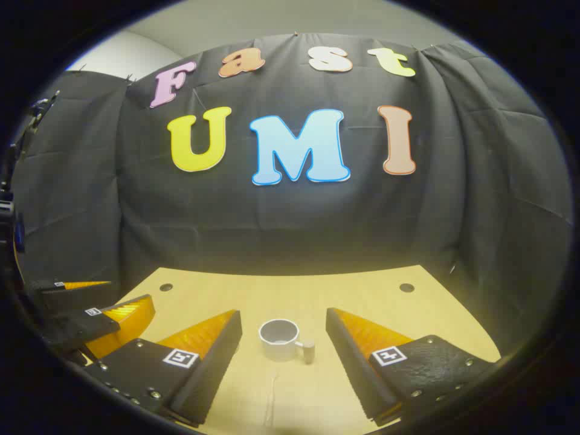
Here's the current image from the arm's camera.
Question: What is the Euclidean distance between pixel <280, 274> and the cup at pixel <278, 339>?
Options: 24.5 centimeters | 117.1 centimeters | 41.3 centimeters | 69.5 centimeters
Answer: 41.3 centimeters

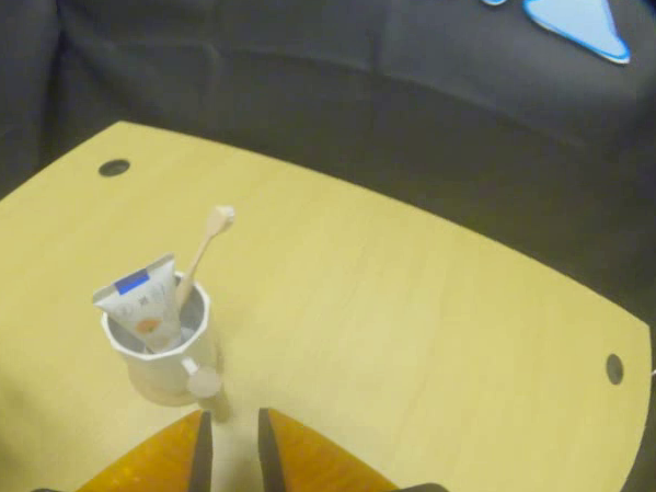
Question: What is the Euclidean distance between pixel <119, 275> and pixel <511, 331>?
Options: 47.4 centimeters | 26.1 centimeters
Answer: 47.4 centimeters

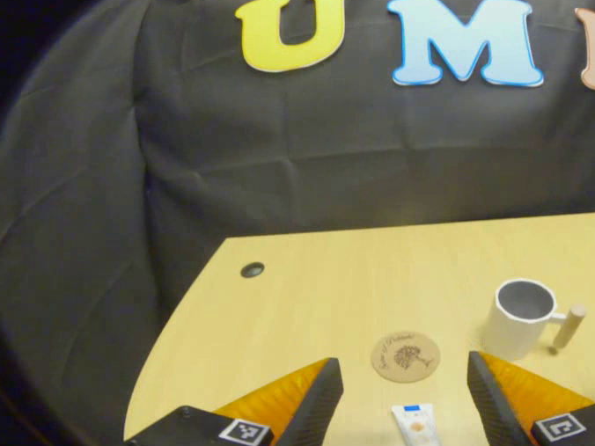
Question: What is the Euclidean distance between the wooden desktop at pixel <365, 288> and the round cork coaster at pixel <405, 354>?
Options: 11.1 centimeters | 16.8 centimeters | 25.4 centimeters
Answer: 16.8 centimeters

